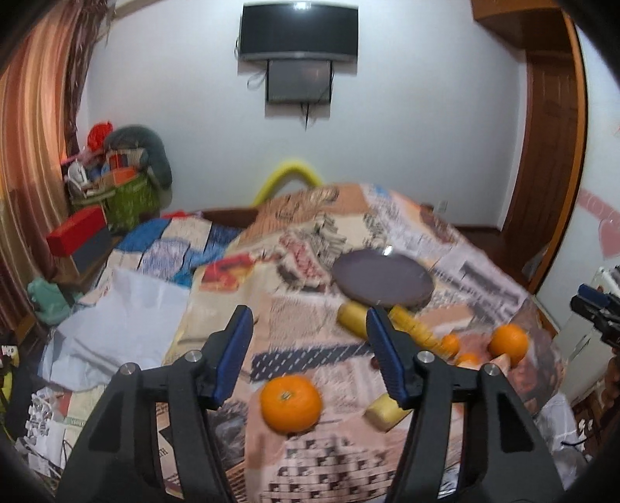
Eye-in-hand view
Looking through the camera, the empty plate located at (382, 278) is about 0.43 metres away.
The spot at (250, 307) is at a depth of 0.36 metres.
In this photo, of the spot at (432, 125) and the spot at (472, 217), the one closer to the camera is the spot at (432, 125).
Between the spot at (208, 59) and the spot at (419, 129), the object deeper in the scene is the spot at (419, 129).
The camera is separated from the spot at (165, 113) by 1.19 metres.
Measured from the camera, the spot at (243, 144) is 1.40 metres away.
